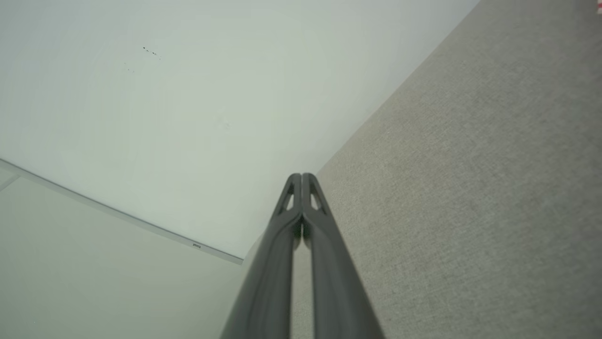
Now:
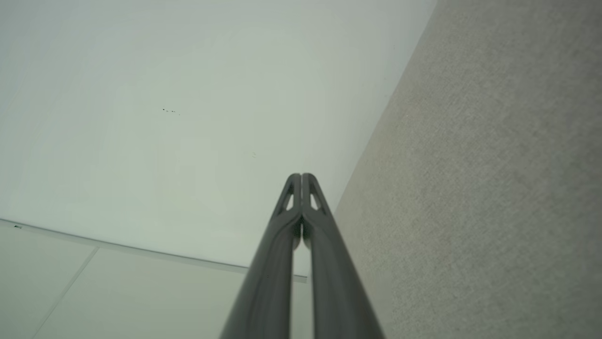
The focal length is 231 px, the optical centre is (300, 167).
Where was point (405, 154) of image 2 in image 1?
[378, 164]
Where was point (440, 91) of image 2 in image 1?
[425, 119]
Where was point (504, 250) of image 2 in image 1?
[445, 260]
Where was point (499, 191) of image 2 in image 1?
[454, 213]
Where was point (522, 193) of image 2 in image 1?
[472, 218]
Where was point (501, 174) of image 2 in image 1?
[459, 200]
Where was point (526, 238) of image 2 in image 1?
[465, 254]
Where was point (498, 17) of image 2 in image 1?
[491, 73]
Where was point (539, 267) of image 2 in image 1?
[471, 278]
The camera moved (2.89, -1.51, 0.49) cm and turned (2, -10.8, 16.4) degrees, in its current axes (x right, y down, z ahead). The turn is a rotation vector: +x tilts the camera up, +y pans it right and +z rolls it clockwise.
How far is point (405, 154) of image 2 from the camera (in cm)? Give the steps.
In image 1: (378, 164)
Lens distortion: small
Without the rotation = (378, 164) rotated by (-2, 10.8, -16.4) degrees = (426, 142)
Parallax in x = 426 - 405 = 21 px
Pixels from centre = 426 - 300 = 126 px
Depth = (focal length * move right - pixels from centre * move ahead) / parallax = (231 * 2.89 - 126 * 0.49) / 21 = (667.59 - 61.74) / 21 = 605.85 / 21 = 28.9 cm
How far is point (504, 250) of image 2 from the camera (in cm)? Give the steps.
In image 1: (445, 260)
Lens distortion: too large to triangulate
Depth: about 14.7 cm
